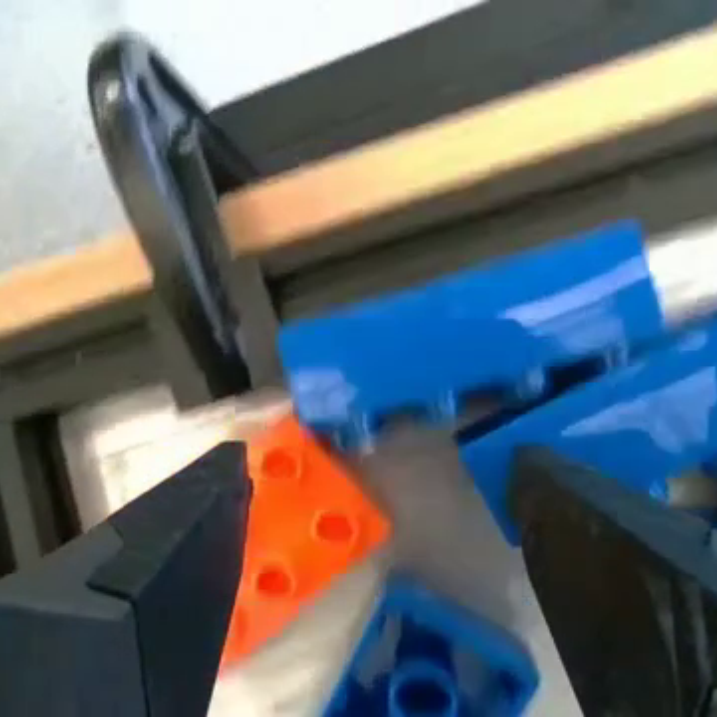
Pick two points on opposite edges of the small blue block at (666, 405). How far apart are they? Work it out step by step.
Physical size ≈ 1.8 cm
Edges: (641, 357), (697, 465)
Size in the image = √((697 − 641)² + (465 − 357)²) = 122 px
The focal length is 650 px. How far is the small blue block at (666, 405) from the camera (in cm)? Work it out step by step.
Distance = focal length × physical size ÷ size in the image = 650 × 1.8 ÷ 122 = 9.6 cm
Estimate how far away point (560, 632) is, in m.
0.089
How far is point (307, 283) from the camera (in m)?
0.127
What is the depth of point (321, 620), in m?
0.137
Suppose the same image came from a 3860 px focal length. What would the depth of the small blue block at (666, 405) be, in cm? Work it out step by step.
Distance = focal length × physical size ÷ size in the image = 3860 × 1.8 ÷ 122 = 57.0 cm
